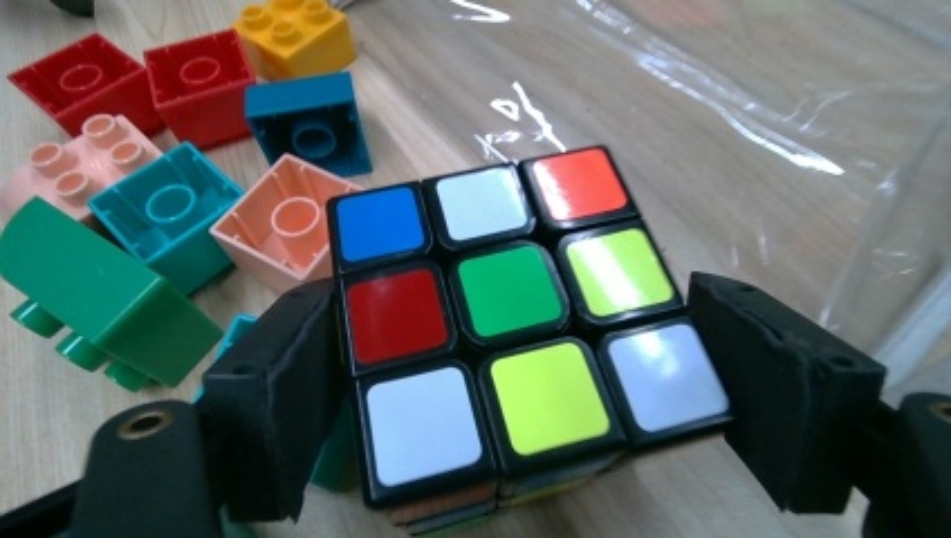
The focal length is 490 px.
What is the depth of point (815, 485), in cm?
6.3
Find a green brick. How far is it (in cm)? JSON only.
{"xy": [102, 297], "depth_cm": 11.0}
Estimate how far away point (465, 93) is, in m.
0.189
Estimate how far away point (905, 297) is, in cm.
14.3
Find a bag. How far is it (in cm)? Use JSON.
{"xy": [761, 124], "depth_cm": 18.0}
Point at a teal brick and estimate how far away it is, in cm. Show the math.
Position in the image: (169, 225)
Edge pixels: (135, 171), (230, 266)
Span in pixels = sqrt((230 - 135)^2 + (266 - 171)^2) = 134 px
Physical span ≈ 3.7 cm
Depth = focal length * physical span / span in pixels = 490 * 3.7 / 134 = 13.5 cm
